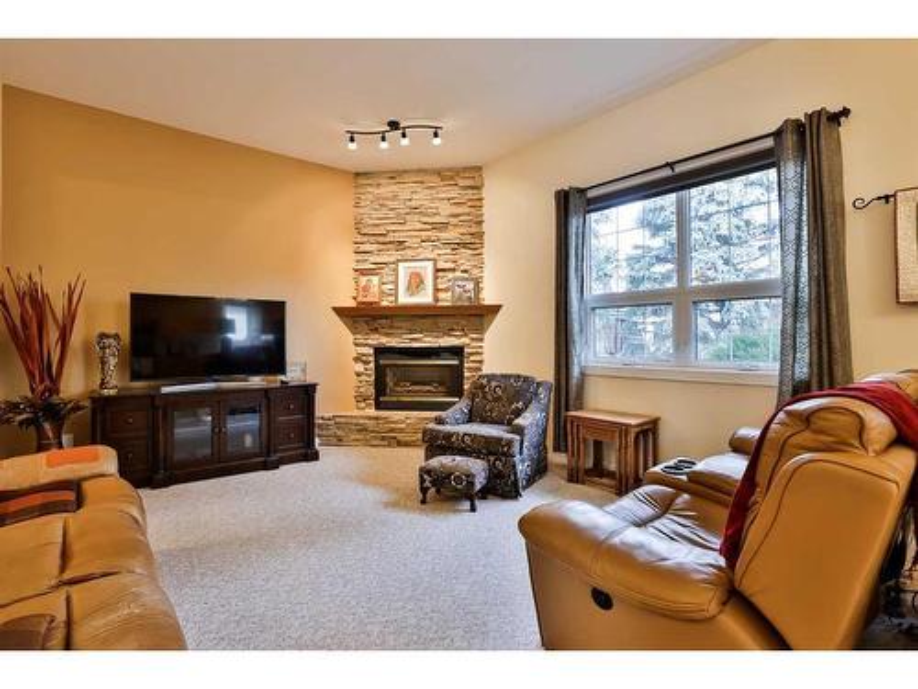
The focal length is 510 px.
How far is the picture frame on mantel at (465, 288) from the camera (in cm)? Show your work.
Edges: (463, 275), (463, 304)
Physical span ≈ 30.3 cm
Span in the image = 304 - 275 = 29 px
Depth = focal length · physical span / span in the image = 510 · 30.3 / 29 = 532.9 cm
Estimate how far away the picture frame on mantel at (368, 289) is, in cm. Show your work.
Edges: (368, 273), (368, 304)
Physical span ≈ 34.2 cm
Span in the image = 304 - 273 = 31 px
Depth = focal length · physical span / span in the image = 510 · 34.2 / 31 = 562.6 cm
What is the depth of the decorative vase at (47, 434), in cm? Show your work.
Edges: (49, 420), (49, 450)
Physical span ≈ 20.2 cm
Span in the image = 450 - 420 = 30 px
Depth = focal length · physical span / span in the image = 510 · 20.2 / 30 = 343.4 cm
